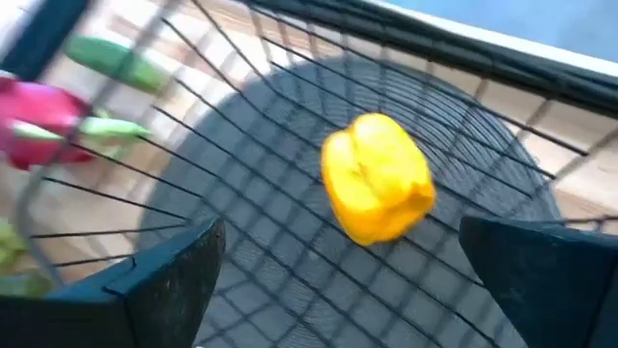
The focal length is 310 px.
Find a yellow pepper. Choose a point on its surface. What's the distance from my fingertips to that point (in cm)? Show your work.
Where the fingertips would meet: at (345, 228), depth ~ 10.9 cm
Yellow pepper: at (377, 173), depth ~ 19.5 cm
Ahead = object depth - fingertip depth = 19.5 - 10.9 = 8.6 cm
Right of the fingertips ~ 2.8 cm
Down from the fingertips ~ -1.9 cm
Straight-line distance = sqrt(ahead**2 + right**2 + down**2) = sqrt(8.6**2 + 2.8**2 + (-1.9)**2) = 9.2 cm
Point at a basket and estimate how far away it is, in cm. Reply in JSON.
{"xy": [196, 182], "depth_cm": 31.5}
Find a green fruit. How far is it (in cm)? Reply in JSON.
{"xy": [98, 53], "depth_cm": 35.9}
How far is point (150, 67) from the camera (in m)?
0.35
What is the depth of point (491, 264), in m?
0.09
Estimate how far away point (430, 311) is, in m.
0.23
